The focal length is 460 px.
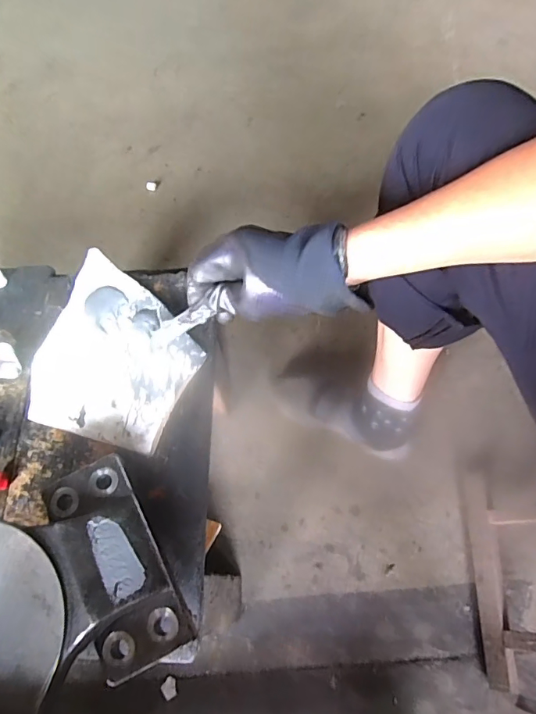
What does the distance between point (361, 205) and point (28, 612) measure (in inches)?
30.85

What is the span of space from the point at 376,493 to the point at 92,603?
1.643 feet

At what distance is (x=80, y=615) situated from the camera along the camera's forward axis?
0.26 metres

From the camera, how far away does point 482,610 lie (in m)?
0.58

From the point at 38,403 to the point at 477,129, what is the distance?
1.343ft

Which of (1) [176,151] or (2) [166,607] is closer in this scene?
(2) [166,607]

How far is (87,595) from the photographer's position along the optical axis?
0.27 m

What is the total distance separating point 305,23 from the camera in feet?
3.66

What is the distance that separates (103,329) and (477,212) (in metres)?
0.31

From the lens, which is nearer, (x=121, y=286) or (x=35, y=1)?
(x=121, y=286)

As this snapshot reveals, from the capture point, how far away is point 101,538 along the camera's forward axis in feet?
0.95

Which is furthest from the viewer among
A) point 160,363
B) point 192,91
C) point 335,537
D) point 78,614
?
point 192,91

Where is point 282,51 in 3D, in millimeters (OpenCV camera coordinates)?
(25, -634, 1080)

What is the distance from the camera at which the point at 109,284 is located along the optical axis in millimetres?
444

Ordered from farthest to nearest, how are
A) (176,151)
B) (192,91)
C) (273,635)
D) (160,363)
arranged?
(192,91), (176,151), (273,635), (160,363)

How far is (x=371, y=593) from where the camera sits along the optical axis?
0.60m

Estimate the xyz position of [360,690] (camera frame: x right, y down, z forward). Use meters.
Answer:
(0.119, 0.430, 0.549)

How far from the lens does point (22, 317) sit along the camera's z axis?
17.50 inches

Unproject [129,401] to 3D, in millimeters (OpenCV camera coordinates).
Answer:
(-121, 40, 394)

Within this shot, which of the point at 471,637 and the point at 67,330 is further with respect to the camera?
the point at 471,637

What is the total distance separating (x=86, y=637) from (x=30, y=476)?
16.5 cm

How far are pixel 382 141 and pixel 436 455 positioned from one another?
614 mm

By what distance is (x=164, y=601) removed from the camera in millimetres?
281
